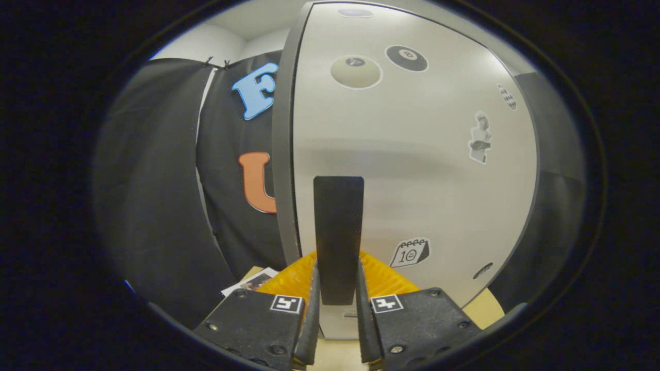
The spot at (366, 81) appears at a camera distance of 0.116 m.
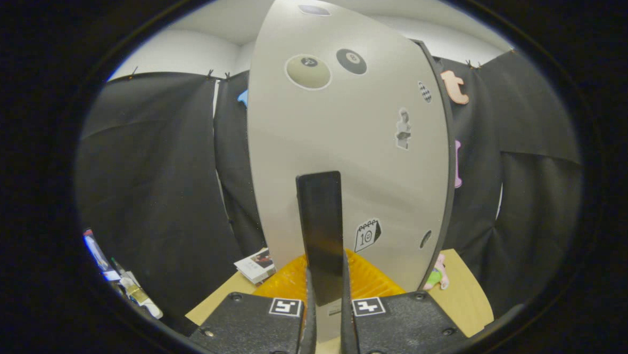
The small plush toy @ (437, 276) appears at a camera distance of 0.417 m.
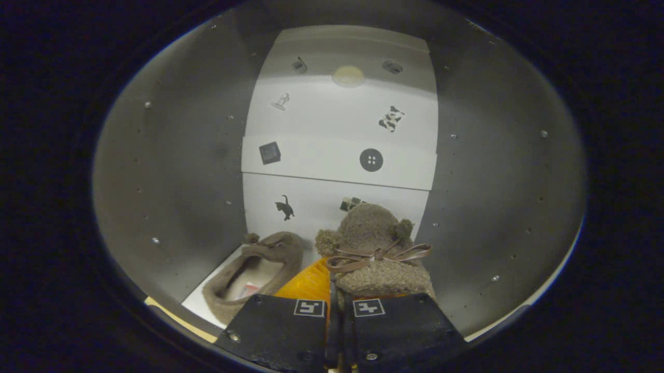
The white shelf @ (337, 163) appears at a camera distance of 0.245 m.
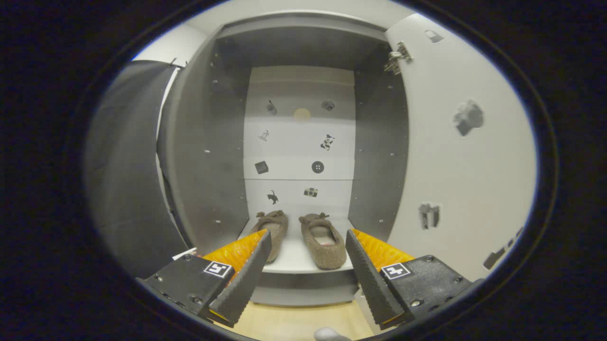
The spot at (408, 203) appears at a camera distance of 0.207 m.
